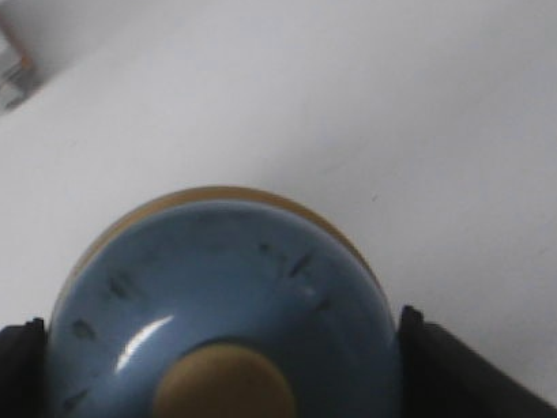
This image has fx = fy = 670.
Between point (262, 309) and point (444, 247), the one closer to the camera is point (262, 309).
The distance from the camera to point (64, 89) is twenty-six centimetres.
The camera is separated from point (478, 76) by twenty-seven centimetres.
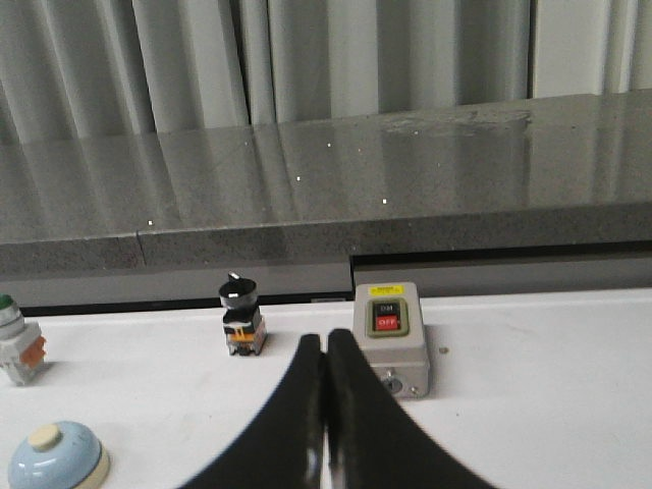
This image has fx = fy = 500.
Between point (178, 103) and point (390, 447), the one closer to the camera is point (390, 447).
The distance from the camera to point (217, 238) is fifty-three centimetres.
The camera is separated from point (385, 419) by eight centimetres.
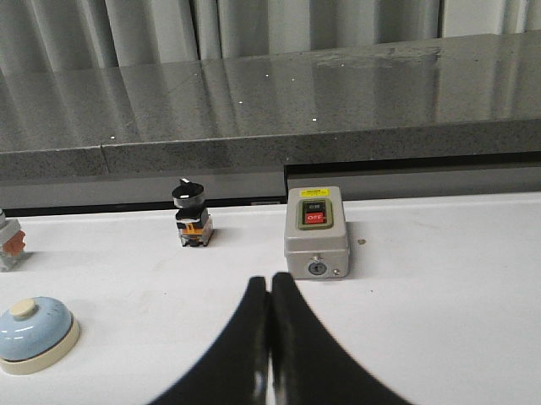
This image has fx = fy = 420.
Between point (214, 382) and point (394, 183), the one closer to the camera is point (214, 382).
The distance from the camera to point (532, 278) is thirty-seven centimetres.
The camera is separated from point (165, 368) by thirty-two centimetres.
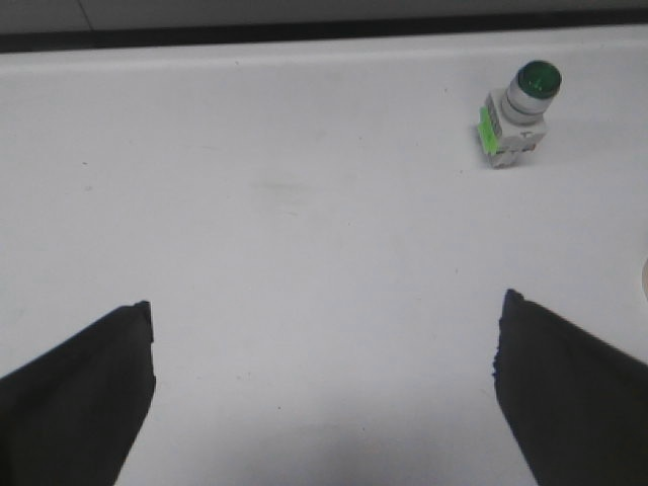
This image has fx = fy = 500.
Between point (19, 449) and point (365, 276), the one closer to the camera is point (19, 449).
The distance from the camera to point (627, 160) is thirty-seven centimetres.
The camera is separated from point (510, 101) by thirty-one centimetres.
